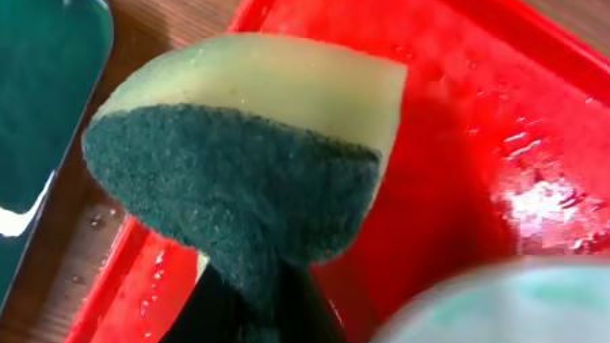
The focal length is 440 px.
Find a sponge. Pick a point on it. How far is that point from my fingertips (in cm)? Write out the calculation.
Where the fingertips would meet: at (257, 265), depth ~ 9.5 cm
Sponge: at (237, 141), depth ~ 7.5 cm
Ahead = object depth - fingertip depth = 7.5 - 9.5 = -2.0 cm
Right of the fingertips ~ -0.3 cm
Down from the fingertips ~ -2.8 cm
Straight-line distance = sqrt(ahead**2 + right**2 + down**2) = sqrt((-2.0)**2 + (-0.3)**2 + (-2.8)**2) = 3.5 cm
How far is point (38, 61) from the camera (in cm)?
19.7
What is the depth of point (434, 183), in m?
0.229
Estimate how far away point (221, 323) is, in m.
0.062
